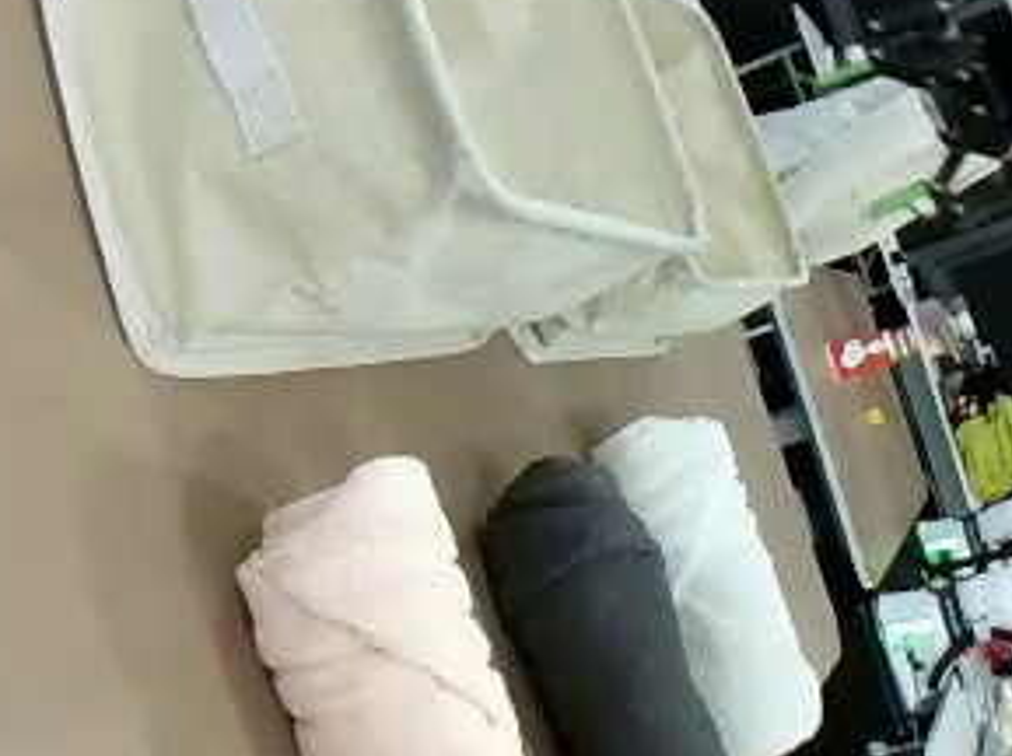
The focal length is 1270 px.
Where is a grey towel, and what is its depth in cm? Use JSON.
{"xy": [576, 565], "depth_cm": 55.2}
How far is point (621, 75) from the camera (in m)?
0.621
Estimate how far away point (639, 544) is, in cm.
57.1
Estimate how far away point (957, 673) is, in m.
2.411
